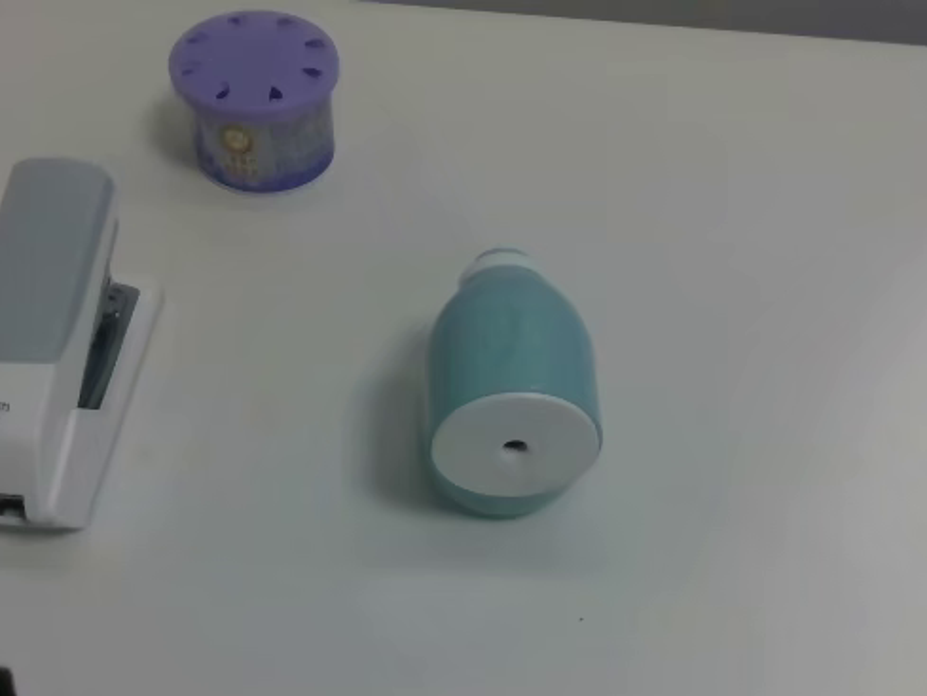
- Check the length of the sharpener. Round it.
- About 10 centimetres
- Can I get the width of the sharpener? Round it.
- About 6 centimetres
- I'm wondering how far the sharpener located at (514, 387) is from the stapler located at (38, 344). Round it.
- About 17 centimetres
- How far is the sharpener from where the picture was taken? Round it.
- About 38 centimetres
